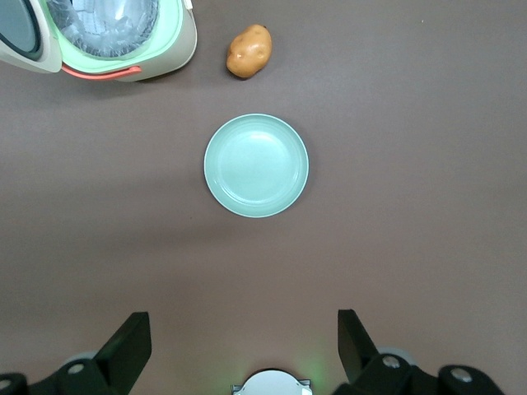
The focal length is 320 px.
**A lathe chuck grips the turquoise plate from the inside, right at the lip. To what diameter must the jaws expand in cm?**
18.4 cm

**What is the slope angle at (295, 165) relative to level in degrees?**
14°

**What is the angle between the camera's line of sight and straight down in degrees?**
14°

